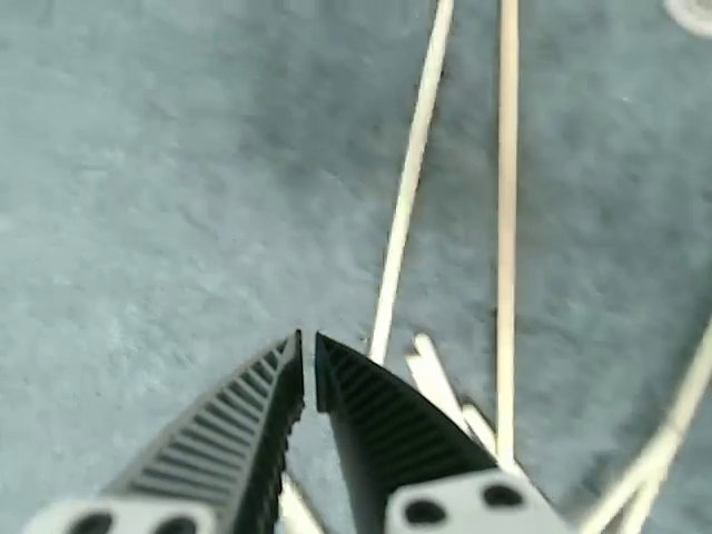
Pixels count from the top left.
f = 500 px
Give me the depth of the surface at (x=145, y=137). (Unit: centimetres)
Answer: Approx. 22.0 cm
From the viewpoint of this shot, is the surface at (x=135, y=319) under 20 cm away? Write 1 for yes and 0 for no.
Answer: 0
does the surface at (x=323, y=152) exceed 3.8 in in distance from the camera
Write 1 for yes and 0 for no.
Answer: 1
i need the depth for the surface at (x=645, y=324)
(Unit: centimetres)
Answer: Approx. 17.6 cm
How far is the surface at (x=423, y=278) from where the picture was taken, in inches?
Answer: Approx. 7.7 in
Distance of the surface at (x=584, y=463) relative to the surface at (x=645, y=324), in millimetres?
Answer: Approx. 58 mm
